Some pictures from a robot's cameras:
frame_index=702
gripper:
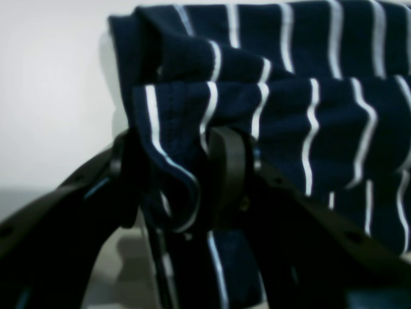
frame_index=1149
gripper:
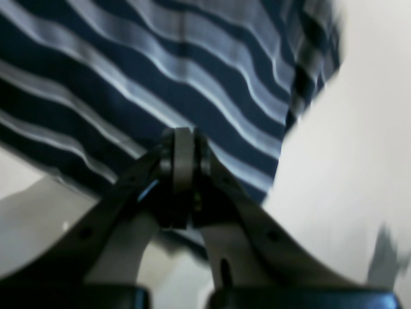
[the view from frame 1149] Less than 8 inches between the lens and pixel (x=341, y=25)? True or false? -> False.
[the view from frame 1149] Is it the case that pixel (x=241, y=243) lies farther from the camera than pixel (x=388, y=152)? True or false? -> False.
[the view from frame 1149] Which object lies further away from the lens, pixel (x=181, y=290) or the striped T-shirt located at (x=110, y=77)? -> pixel (x=181, y=290)
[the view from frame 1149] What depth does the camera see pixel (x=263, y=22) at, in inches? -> 10.3
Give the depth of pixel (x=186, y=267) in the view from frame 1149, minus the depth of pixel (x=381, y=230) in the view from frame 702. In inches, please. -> 3.2
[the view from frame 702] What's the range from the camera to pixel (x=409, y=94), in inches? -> 6.7
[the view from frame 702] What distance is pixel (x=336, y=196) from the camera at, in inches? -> 6.2
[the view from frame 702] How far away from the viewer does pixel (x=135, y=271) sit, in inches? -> 5.5
